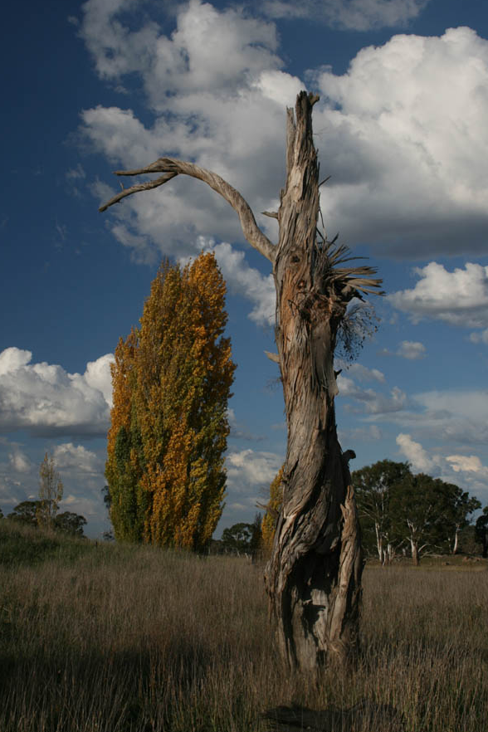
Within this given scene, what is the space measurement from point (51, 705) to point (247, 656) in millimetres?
2304

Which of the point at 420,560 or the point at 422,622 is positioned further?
the point at 420,560

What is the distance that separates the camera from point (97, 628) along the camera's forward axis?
6979 mm

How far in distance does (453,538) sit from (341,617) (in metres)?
55.9

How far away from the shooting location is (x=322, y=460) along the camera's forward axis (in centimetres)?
543

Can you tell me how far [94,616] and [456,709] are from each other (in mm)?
4798

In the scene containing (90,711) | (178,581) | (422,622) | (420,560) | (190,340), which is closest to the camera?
(90,711)

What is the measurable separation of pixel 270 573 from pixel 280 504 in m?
0.66

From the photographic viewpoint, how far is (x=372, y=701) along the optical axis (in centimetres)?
447

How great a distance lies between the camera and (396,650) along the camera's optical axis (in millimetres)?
6792

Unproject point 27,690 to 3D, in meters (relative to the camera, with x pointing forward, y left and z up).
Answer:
(4.77, 1.67, -2.51)

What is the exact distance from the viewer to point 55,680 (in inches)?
202

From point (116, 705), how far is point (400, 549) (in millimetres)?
56457

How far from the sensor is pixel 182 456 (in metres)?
18.5

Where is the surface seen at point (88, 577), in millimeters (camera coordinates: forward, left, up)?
(10946, 2773, -3759)

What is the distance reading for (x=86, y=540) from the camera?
57.0ft

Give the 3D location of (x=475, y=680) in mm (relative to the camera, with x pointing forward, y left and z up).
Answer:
(5443, -2039, -2767)

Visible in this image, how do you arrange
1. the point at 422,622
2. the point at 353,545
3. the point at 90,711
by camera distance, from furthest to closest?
the point at 422,622, the point at 353,545, the point at 90,711

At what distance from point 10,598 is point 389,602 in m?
6.15

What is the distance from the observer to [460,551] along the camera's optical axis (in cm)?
6044

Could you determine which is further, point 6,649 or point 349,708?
point 6,649

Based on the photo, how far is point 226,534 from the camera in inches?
2706

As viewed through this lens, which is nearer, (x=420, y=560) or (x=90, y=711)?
(x=90, y=711)
